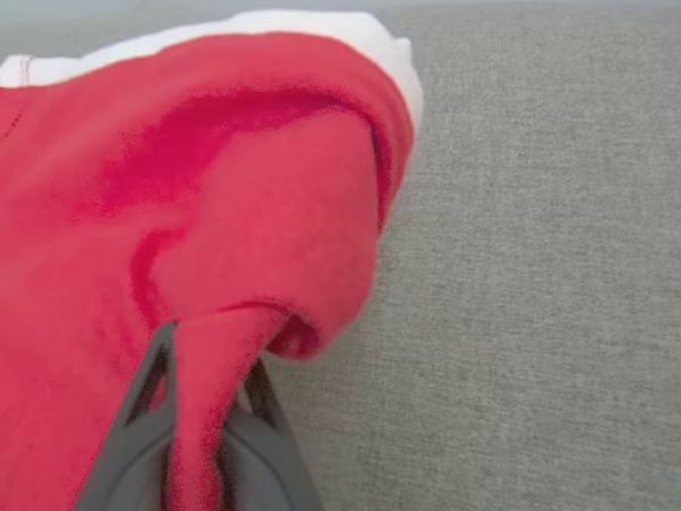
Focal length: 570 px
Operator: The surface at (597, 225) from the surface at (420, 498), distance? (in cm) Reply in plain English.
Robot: In the real scene, the surface at (597, 225) and the surface at (420, 498) are separated by 10.0 cm, point to point.
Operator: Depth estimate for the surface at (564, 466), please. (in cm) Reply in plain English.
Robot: In this image, the depth of the surface at (564, 466) is roughly 15.7 cm.
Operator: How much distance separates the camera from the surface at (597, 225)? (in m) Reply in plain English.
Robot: Along the camera's viewing axis, the surface at (597, 225) is 0.196 m out.
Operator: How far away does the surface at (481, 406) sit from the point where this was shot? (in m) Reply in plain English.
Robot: Seen from the camera, the surface at (481, 406) lies at a depth of 0.167 m.
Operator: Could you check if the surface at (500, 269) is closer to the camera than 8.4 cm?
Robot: no
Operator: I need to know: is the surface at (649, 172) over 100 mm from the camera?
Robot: yes
